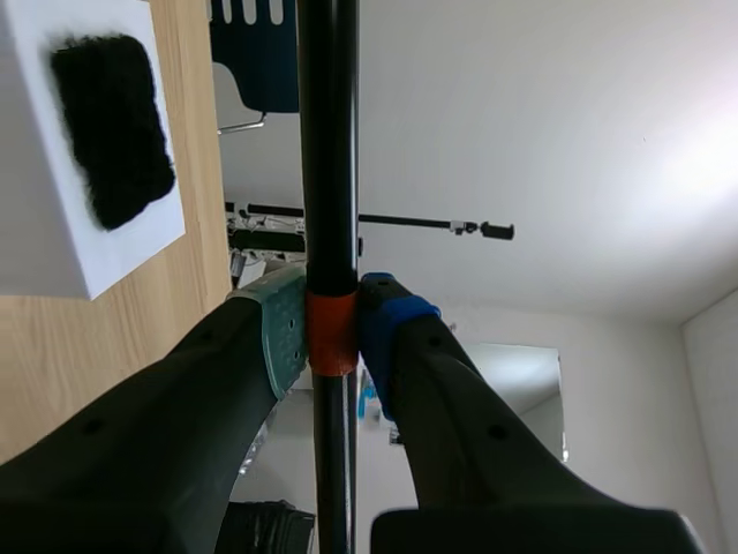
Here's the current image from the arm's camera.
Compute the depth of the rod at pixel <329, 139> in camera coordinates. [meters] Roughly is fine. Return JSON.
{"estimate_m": 0.1}

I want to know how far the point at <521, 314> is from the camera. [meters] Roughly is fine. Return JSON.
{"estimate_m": 2.8}

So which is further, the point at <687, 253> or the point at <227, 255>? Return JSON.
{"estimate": "point at <687, 253>"}

